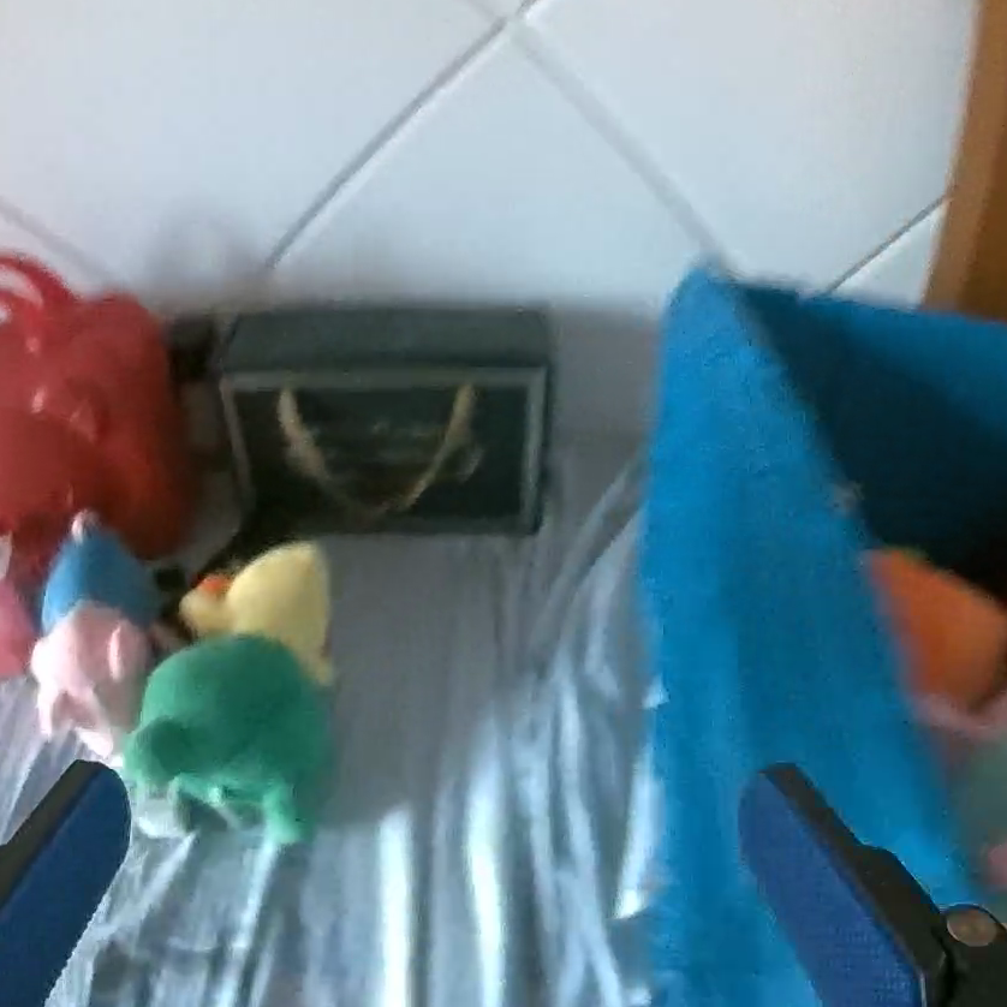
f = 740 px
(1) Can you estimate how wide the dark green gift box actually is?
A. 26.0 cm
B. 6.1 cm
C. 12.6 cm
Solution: A
